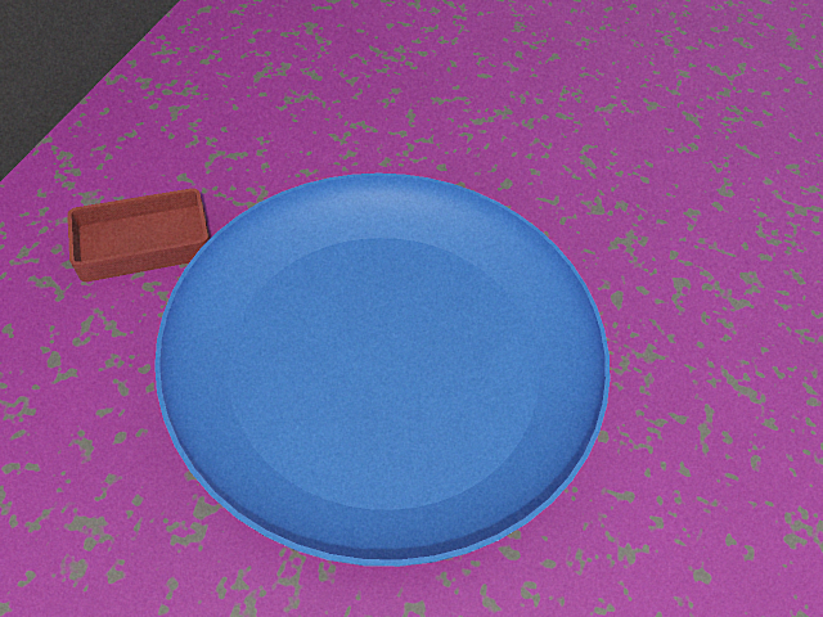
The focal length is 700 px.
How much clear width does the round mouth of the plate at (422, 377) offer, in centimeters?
~20.3 centimetres.
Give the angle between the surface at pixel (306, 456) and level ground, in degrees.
~0°.
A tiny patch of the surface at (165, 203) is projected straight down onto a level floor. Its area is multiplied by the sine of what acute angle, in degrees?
~1°.
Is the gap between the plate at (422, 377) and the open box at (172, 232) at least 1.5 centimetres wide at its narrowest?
No.
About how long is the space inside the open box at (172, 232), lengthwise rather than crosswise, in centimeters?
~6.3 centimetres.
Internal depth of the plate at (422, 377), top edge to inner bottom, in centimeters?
~2.1 centimetres.
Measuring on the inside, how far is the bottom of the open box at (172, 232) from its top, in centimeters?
~1.2 centimetres.
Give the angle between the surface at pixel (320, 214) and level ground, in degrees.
~32°.
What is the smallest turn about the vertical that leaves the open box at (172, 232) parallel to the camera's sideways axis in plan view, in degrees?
~17°.
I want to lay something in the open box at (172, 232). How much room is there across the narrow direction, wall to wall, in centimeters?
~3.5 centimetres.
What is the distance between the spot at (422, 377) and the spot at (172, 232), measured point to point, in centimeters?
~15.8 centimetres.
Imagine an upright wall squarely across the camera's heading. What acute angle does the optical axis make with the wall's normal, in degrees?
~56°.
